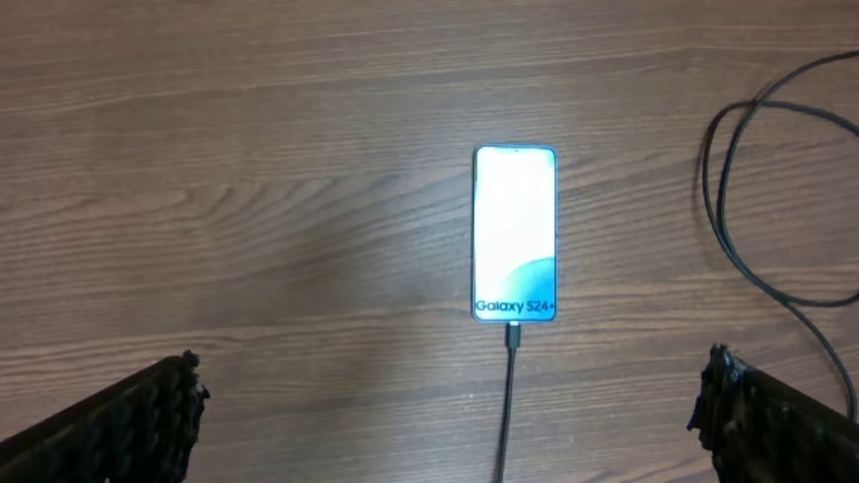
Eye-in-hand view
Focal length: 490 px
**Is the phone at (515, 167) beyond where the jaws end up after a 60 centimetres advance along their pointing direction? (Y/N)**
N.

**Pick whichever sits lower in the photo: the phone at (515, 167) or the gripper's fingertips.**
The gripper's fingertips.

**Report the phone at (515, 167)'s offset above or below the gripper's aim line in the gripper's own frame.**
9.0 centimetres down.

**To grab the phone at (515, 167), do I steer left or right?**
Right.

